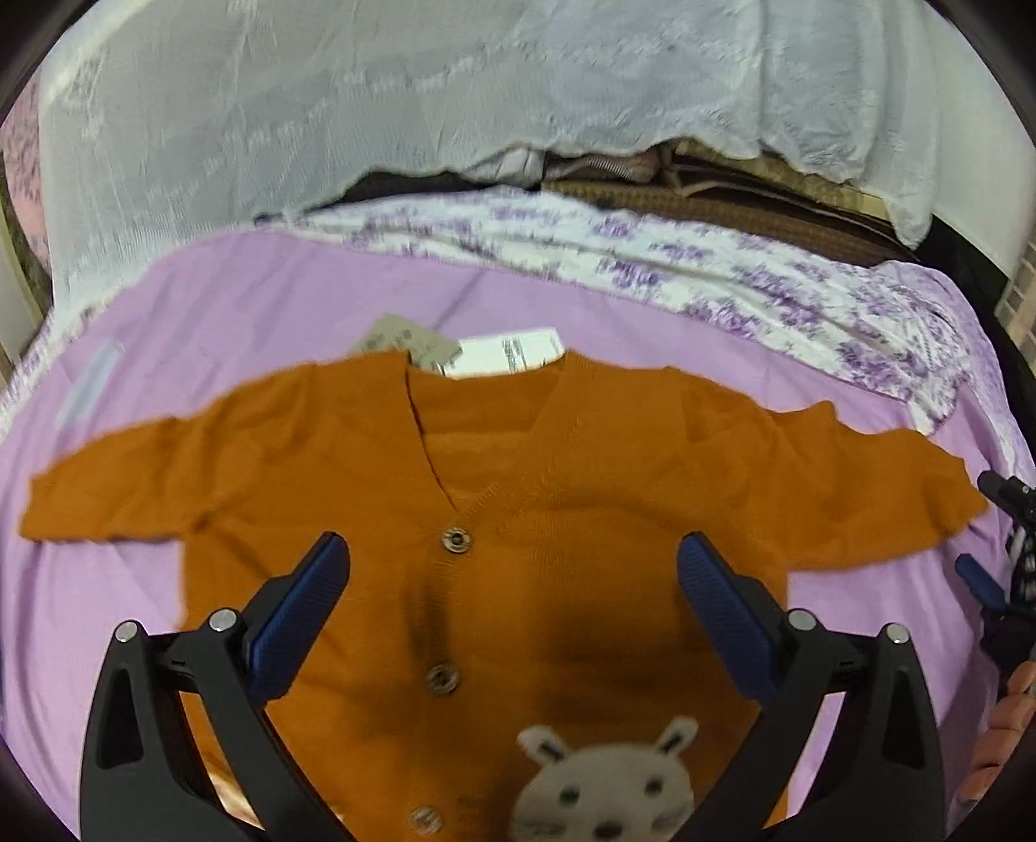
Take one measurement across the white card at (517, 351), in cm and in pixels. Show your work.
True size ≈ 7.9 cm
Opposite edges: (452, 360), (563, 345)
Size in pixels = √((563 − 452)² + (360 − 345)²) = 112 px
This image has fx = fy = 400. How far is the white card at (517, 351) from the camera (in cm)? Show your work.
Depth = focal length × true size / size in pixels = 400 × 7.9 / 112 = 28.2 cm
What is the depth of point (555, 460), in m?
0.199
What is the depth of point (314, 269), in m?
0.365
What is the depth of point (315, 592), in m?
0.086
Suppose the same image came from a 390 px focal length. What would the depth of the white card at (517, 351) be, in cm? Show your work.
Depth = focal length × true size / size in pixels = 390 × 7.9 / 112 = 27.5 cm
